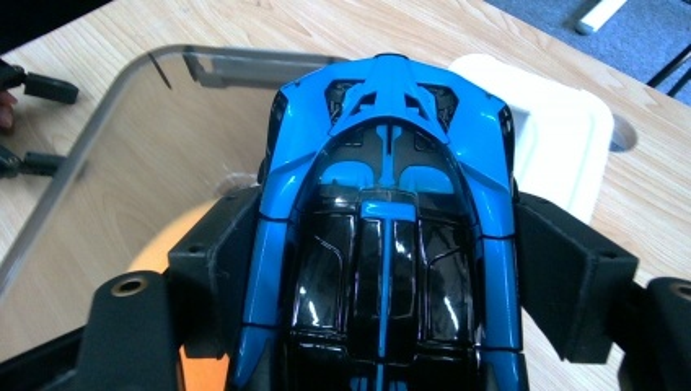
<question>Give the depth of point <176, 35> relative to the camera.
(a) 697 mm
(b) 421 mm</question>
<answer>b</answer>
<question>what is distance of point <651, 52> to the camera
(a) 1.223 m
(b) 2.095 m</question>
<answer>a</answer>
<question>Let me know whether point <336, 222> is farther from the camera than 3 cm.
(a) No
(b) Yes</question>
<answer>b</answer>
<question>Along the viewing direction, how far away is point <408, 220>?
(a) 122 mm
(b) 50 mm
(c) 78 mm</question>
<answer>c</answer>
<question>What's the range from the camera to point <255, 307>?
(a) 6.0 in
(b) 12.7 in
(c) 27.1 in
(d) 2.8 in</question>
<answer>d</answer>
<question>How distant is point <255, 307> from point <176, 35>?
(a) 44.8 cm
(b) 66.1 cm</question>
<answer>a</answer>
